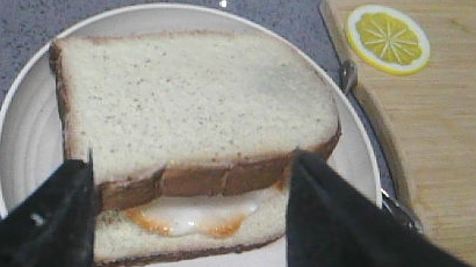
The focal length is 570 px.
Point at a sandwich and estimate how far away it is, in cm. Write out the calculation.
Position in the image: (192, 121)
Opposite edges: (65, 155), (338, 121)
Size in pixels = √((338 − 65)² + (155 − 121)²) = 275 px
Actual size ≈ 13.5 cm
Depth = focal length × actual size ÷ size in pixels = 570 × 13.5 ÷ 275 = 28.0 cm
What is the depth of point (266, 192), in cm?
29.2
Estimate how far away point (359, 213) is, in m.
0.092
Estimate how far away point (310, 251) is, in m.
0.103
